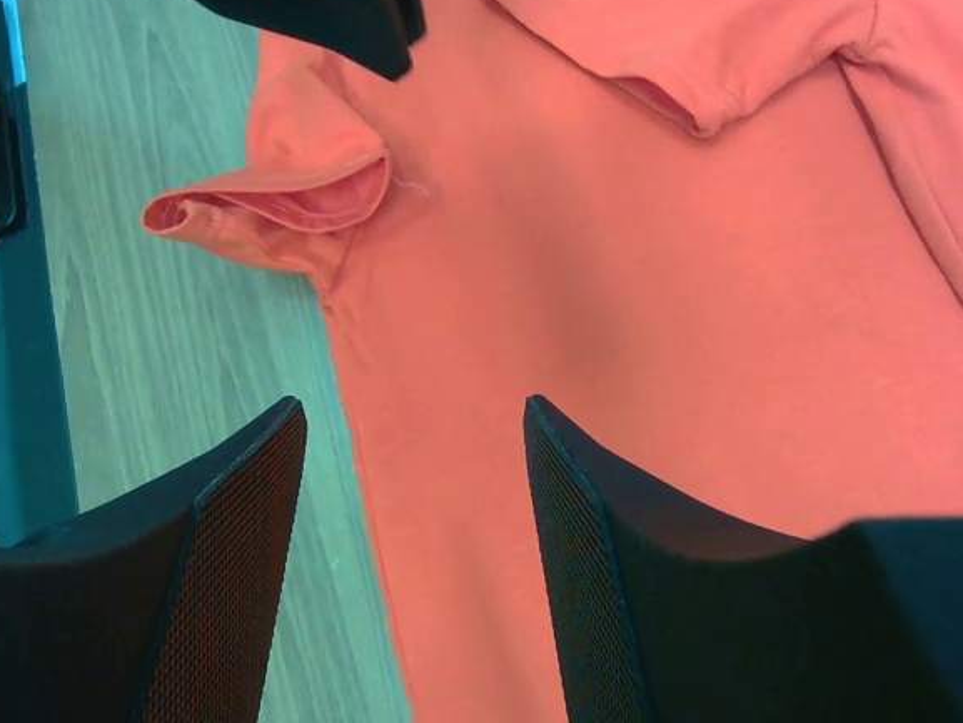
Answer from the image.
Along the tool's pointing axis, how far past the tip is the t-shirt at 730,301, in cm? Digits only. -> 10.2
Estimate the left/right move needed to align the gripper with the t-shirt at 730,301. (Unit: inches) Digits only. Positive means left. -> -5.0
